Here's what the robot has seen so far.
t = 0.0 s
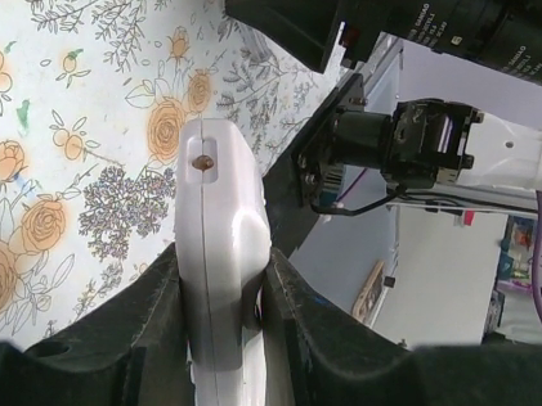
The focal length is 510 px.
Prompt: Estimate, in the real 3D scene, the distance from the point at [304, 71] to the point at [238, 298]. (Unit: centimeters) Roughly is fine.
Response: 41 cm

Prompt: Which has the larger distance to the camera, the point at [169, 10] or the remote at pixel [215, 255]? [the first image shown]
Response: the point at [169, 10]

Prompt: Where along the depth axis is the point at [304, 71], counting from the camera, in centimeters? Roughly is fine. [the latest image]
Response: 49 cm

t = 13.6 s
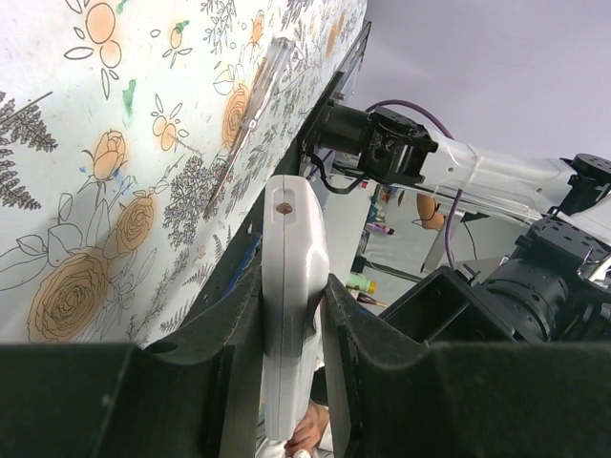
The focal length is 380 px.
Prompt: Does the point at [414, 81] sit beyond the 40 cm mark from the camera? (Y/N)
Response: Y

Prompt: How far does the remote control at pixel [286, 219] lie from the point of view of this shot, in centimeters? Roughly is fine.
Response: 12 cm

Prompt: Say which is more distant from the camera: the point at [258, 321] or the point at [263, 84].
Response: the point at [263, 84]

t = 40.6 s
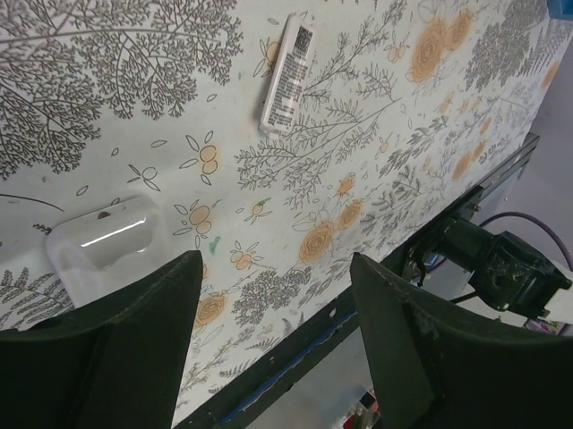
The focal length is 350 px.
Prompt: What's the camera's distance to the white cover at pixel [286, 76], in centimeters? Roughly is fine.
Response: 18 cm

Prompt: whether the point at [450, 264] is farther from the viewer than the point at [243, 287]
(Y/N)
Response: Y

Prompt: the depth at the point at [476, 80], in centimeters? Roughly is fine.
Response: 35 cm

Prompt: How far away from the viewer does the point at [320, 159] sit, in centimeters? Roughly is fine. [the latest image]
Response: 24 cm

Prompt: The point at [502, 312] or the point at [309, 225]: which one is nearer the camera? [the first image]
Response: the point at [309, 225]

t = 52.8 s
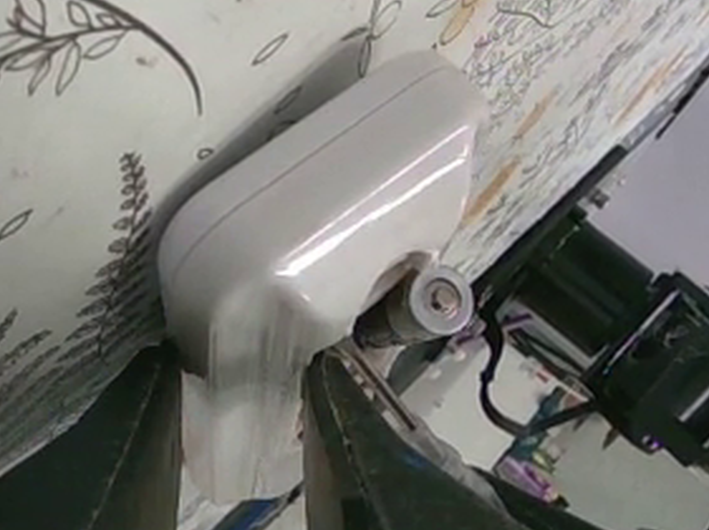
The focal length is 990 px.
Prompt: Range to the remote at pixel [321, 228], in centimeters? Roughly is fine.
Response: 13 cm

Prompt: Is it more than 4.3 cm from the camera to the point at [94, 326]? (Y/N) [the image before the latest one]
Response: Y

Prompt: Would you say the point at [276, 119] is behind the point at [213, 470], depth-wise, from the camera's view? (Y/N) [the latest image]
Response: N

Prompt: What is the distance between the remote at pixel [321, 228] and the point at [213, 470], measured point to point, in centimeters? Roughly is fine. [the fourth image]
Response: 7 cm

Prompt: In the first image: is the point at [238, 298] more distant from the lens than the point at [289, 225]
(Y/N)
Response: N

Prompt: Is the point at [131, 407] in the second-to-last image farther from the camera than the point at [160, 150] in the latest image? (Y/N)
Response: N

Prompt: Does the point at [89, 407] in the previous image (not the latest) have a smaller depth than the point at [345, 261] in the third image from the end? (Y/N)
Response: Y

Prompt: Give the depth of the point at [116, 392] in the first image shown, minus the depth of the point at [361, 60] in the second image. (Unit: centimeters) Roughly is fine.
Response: -67 cm

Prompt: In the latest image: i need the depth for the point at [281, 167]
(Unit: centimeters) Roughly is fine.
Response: 13 cm

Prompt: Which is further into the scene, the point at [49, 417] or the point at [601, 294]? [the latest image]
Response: the point at [601, 294]

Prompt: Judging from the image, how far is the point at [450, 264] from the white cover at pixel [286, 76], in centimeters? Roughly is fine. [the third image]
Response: 61 cm

